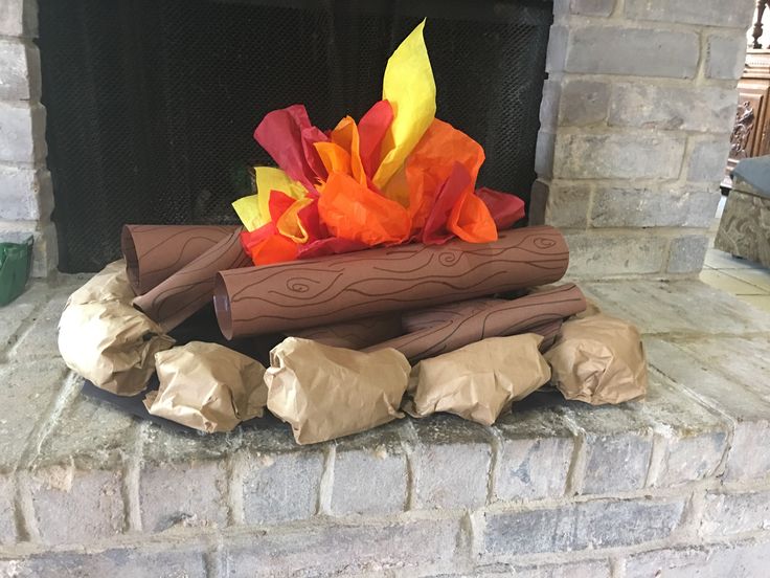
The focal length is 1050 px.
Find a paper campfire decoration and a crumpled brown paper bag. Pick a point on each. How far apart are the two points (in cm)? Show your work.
Paper campfire decoration: at (352, 287), depth ≈ 131.8 cm
Crumpled brown paper bag: at (334, 388), depth ≈ 120.2 cm
Difference across the image ≈ 11.7 cm
Depth difference = 131.8 − 120.2 = 11.6 cm
Distance = √(difference across the image² + depth difference²) = √(11.7² + 11.6²) = 16.5 cm
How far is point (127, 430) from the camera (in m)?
1.235
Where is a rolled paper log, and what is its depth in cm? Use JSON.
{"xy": [384, 280], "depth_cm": 133.7}
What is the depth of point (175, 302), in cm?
137.2
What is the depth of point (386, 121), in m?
1.360
